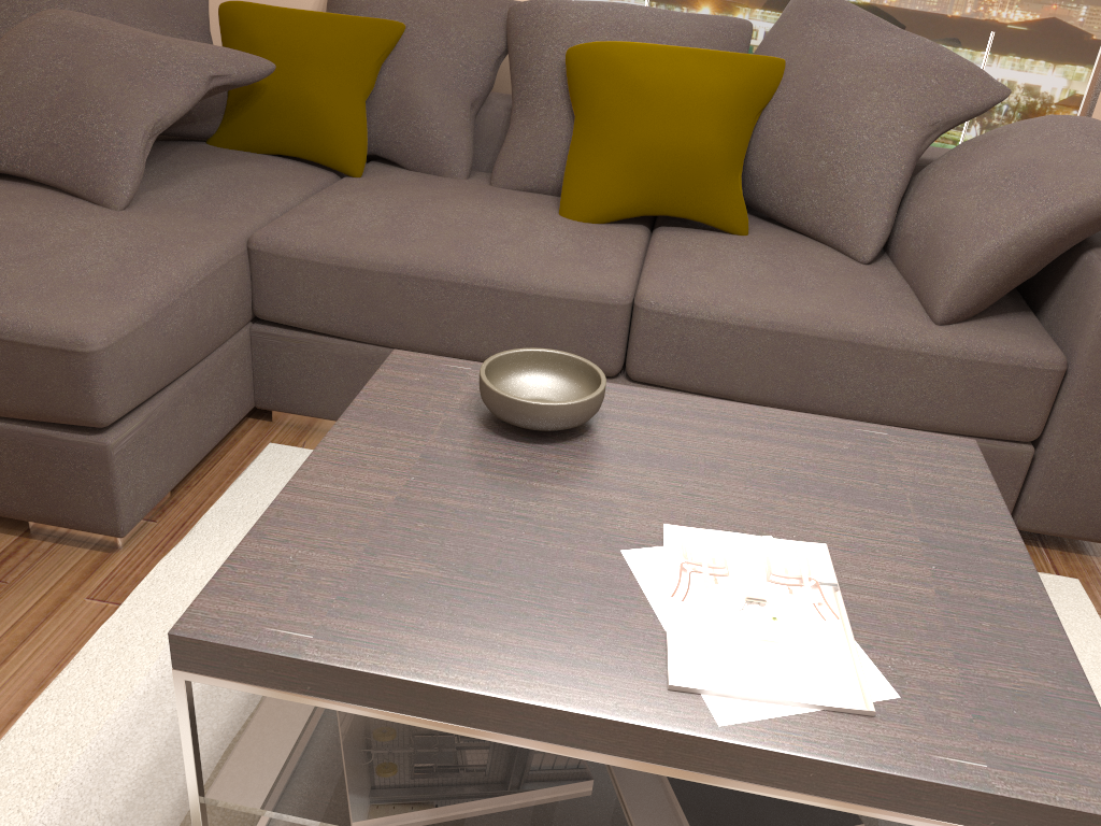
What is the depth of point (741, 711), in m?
1.242
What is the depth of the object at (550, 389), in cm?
166.2
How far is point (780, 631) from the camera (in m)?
1.251
